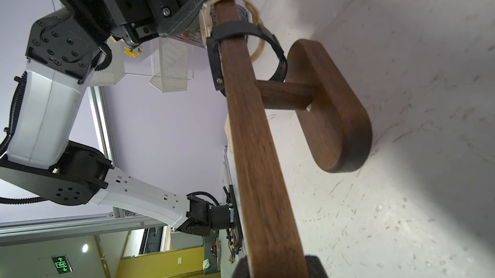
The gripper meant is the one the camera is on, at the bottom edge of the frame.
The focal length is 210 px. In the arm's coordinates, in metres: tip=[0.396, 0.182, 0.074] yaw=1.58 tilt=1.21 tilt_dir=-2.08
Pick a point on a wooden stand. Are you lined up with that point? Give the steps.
Wooden stand: pixel (335, 122)
Spot straight below the gripper: (392, 243)
Offset right in the picture ≈ -0.025 m
Offset up in the picture ≈ 0.067 m
Picture right, in the arm's axes = (cos(yaw), sin(yaw)) = (cos(1.58), sin(1.58)) = (-0.009, 1.000)
Picture up, in the arm's axes = (-sin(yaw), cos(yaw)) = (-1.000, -0.009)
Move = offset right × picture right + offset up × picture up = -0.025 × (-0.009, 1.000) + 0.067 × (-1.000, -0.009) = (-0.067, -0.026) m
Goal = tip + move = (0.396, 0.182) + (-0.067, -0.026) = (0.329, 0.156) m
Length of the move = √((-0.067)² + (-0.026)²) = 0.072 m
Lined up (within 0.02 m)? 0.072 ≥ 0.02, so no
